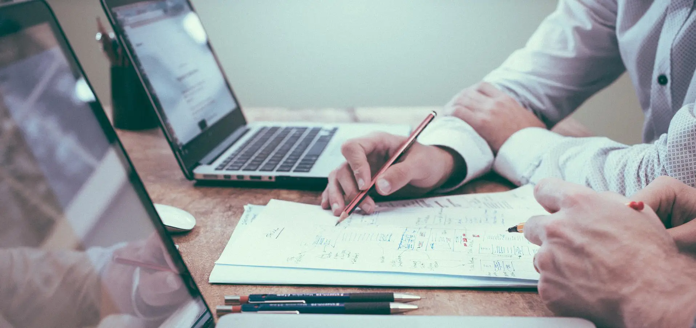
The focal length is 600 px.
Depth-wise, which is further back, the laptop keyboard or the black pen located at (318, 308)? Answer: The laptop keyboard is farther.
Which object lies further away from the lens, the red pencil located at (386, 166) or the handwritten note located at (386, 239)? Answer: The farther one is the red pencil.
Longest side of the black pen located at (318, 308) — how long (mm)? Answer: That's around 132 mm.
